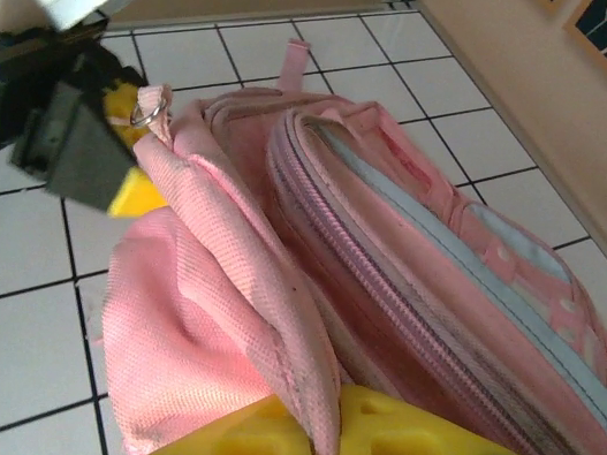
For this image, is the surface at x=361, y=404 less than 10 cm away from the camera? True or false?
True.
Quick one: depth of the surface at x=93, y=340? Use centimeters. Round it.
34 cm.
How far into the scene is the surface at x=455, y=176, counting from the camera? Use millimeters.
497 mm.
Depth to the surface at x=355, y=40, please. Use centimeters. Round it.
60 cm.
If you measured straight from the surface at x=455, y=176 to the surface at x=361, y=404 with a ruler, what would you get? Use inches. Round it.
18 in.
